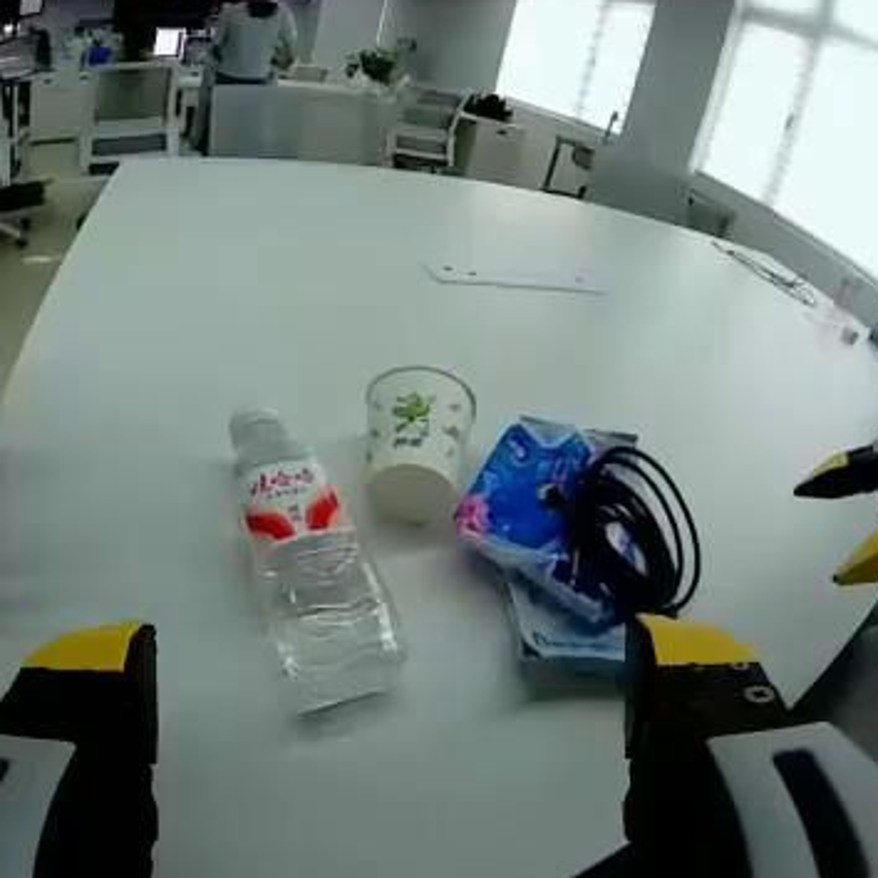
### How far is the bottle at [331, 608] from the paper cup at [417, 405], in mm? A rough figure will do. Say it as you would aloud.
One hundred thirty-five millimetres

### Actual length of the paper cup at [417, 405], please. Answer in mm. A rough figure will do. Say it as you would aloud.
Ninety-five millimetres

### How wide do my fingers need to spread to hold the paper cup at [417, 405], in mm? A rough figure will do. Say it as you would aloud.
Fifty-six millimetres

